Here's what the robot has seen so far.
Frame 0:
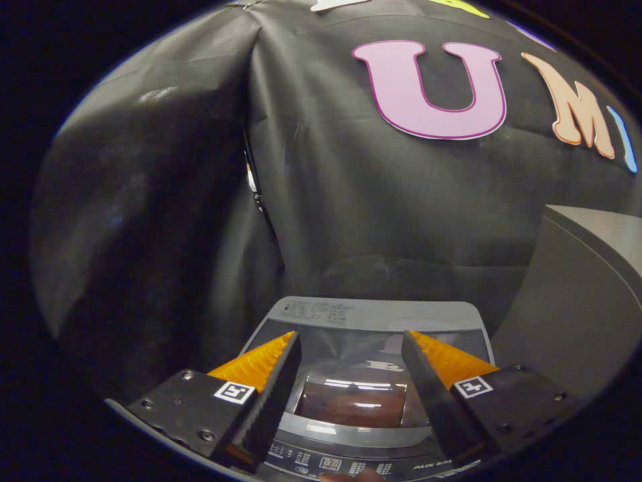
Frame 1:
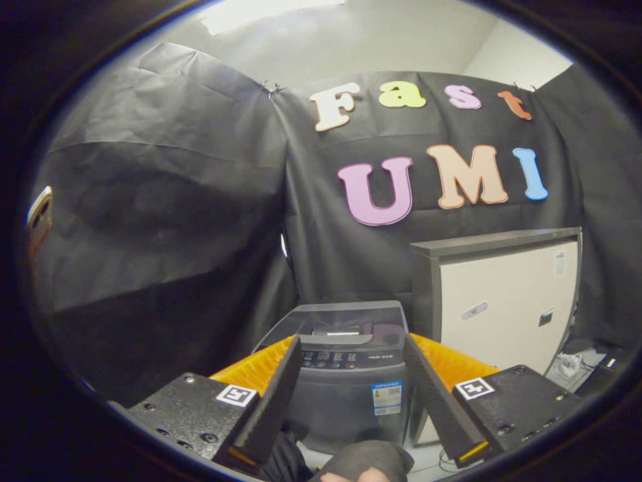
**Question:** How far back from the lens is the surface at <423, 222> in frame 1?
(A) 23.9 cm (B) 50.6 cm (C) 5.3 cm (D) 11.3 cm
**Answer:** (A)

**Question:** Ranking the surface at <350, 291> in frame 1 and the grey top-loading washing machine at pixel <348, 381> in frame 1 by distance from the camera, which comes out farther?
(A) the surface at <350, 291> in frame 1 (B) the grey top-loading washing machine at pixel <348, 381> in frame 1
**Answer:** (A)

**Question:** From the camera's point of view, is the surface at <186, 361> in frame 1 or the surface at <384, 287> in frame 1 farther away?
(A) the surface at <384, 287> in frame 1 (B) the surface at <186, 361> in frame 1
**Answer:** (A)

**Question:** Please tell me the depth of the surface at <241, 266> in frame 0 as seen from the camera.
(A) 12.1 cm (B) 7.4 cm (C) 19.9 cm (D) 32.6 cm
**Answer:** (D)

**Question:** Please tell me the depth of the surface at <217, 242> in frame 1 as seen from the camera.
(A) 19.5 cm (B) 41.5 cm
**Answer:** (A)

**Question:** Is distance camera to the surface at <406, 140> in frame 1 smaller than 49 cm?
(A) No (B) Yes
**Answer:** (B)

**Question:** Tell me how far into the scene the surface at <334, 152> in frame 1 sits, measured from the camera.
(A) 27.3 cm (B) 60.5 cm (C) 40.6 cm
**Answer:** (A)

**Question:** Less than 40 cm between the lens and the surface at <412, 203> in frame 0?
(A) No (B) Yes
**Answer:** (B)

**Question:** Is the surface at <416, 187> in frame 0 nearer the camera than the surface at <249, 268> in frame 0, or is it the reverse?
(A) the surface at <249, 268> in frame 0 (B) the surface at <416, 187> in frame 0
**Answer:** (B)

